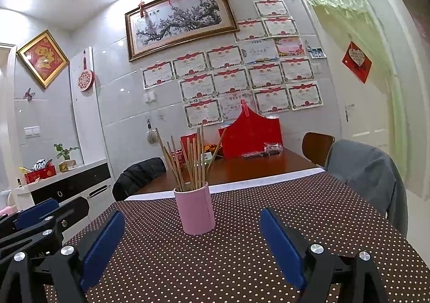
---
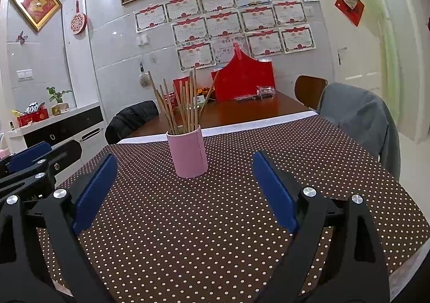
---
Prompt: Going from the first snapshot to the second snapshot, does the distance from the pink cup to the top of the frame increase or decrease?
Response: decrease

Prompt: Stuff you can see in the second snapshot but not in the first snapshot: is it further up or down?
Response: down

